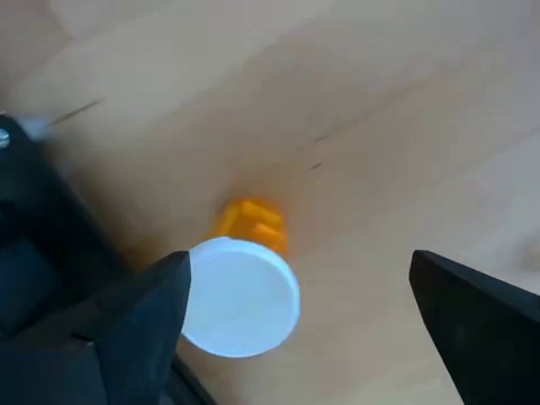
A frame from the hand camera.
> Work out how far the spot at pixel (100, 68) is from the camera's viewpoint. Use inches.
About 7 inches
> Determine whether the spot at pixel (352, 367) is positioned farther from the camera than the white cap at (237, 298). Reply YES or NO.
YES
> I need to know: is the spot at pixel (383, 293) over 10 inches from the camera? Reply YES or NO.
NO
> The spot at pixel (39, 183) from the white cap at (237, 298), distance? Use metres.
About 0.10 metres
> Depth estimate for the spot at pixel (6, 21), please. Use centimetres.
About 16 centimetres
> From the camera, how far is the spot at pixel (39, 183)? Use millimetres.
About 156 millimetres
